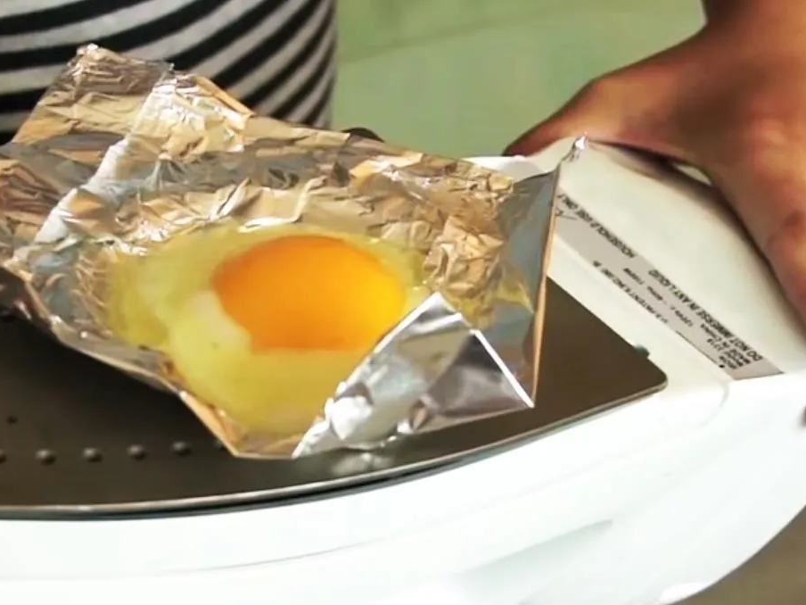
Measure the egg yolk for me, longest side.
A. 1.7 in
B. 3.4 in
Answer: A
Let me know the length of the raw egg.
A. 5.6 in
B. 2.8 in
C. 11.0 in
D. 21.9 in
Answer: B
